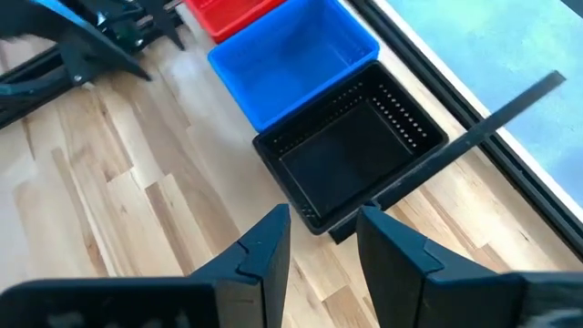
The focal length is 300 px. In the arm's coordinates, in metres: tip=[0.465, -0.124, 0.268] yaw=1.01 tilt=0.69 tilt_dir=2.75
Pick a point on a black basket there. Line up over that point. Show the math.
Black basket there: at (341, 147)
Spot straight below the gripper: (336, 248)
Gap right in the image ≈ 0.010 m
Gap up in the image ≈ 0.121 m
Image right, in the arm's axes = (cos(yaw), sin(yaw)) = (cos(1.01), sin(1.01)) = (0.532, 0.847)
Image up, in the arm's axes = (-sin(yaw), cos(yaw)) = (-0.847, 0.532)
Move = gap right × image right + gap up × image up = 0.010 × (0.532, 0.847) + 0.121 × (-0.847, 0.532) = (-0.097, 0.073) m
New position = tip + move = (0.465, -0.124) + (-0.097, 0.073) = (0.368, -0.051) m
Length of the move = √((-0.097)² + 0.073²) = 0.121 m
Lined up already (within 0.02 m)? 0.121 ≥ 0.02, so no
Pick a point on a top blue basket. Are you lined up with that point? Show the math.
Top blue basket: at (304, 46)
Spot straight below the gripper: (336, 248)
Gap right in the image ≈ -0.032 m
Gap up in the image ≈ 0.258 m
Image right, in the arm's axes = (cos(yaw), sin(yaw)) = (cos(1.01), sin(1.01)) = (0.532, 0.847)
Image up, in the arm's axes = (-sin(yaw), cos(yaw)) = (-0.847, 0.532)
Move = gap right × image right + gap up × image up = -0.032 × (0.532, 0.847) + 0.258 × (-0.847, 0.532) = (-0.236, 0.110) m
New position = tip + move = (0.465, -0.124) + (-0.236, 0.110) = (0.229, -0.014) m
Length of the move = √((-0.236)² + 0.110²) = 0.260 m
Lined up (within 0.02 m)? 0.260 ≥ 0.02, so no
